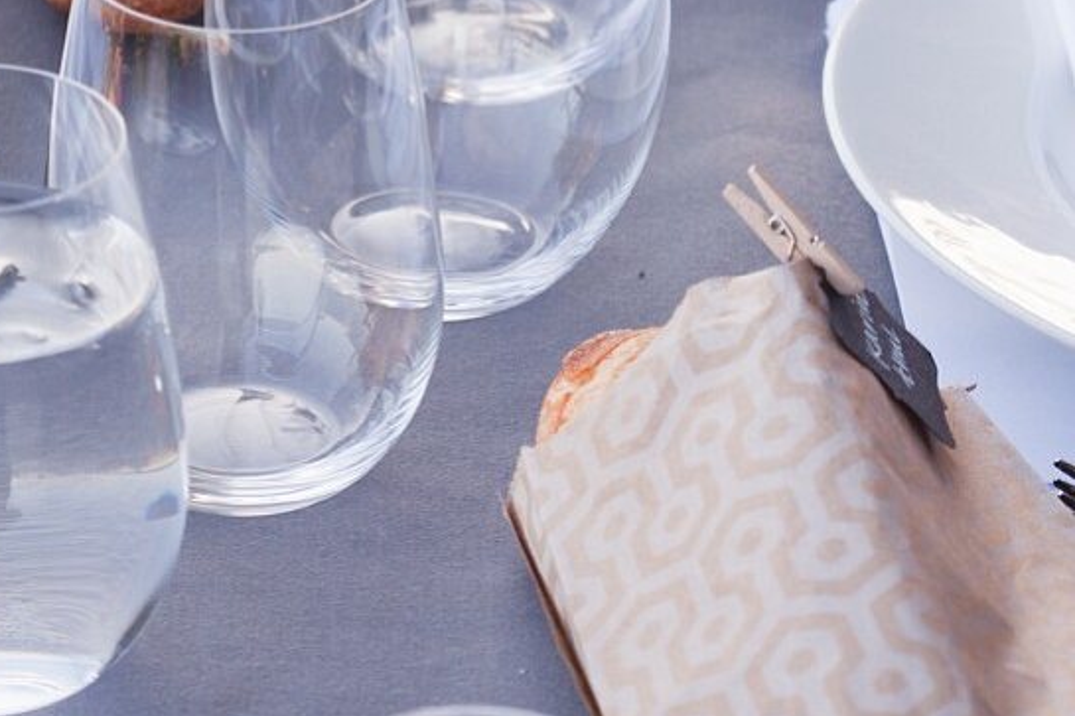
[request] i need the depth for the handwritten label tag at (892, 356)
Answer in a sentence.
[reply] The range from the camera to the handwritten label tag at (892, 356) is 79.9 centimeters.
